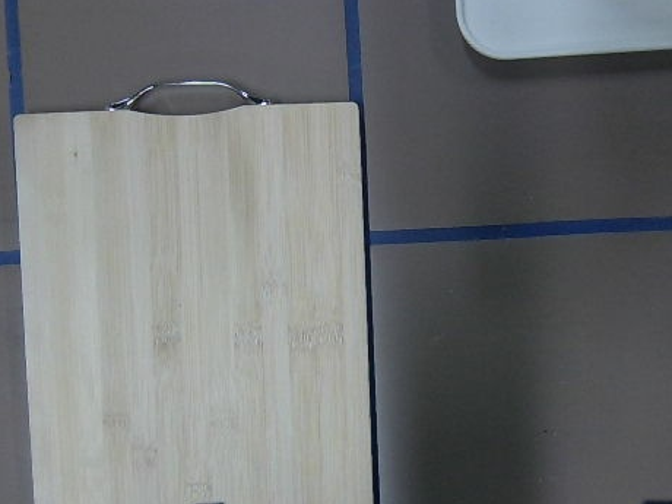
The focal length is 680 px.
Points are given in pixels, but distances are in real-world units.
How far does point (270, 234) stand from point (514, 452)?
23.4cm

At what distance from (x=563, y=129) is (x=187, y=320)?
11.70 inches

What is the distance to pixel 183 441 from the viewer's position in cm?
48.4

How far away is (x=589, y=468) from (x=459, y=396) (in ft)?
0.352

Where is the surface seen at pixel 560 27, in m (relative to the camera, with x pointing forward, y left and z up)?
(0.470, -0.156, 0.157)

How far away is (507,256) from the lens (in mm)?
476

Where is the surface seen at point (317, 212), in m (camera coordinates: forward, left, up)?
(0.479, 0.013, 0.028)

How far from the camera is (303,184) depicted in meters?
0.479

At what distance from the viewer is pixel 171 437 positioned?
484 mm

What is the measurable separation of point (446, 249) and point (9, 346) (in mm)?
322

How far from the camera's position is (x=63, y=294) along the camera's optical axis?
49.0cm

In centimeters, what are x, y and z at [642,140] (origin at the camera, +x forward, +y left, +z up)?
(46.8, -21.5, 7.8)

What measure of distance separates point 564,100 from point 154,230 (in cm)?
30.3

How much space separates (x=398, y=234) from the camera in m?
0.482

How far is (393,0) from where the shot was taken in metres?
0.481

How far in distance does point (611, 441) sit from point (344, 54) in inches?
13.21

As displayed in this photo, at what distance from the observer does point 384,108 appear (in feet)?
1.580

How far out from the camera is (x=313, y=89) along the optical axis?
48.5 cm
